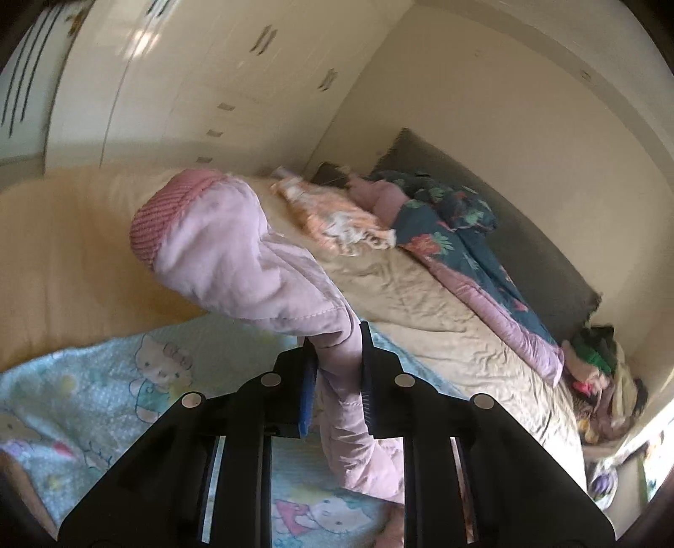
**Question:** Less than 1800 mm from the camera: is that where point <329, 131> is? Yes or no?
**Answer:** no

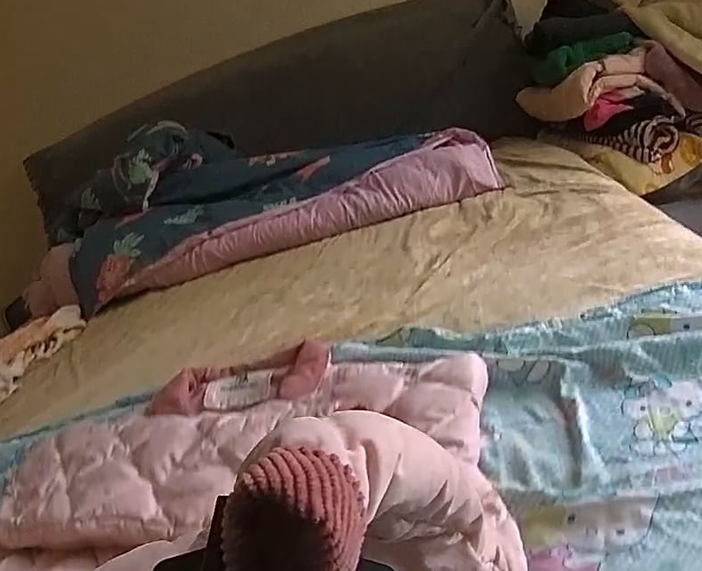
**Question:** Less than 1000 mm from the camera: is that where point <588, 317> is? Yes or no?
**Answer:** yes

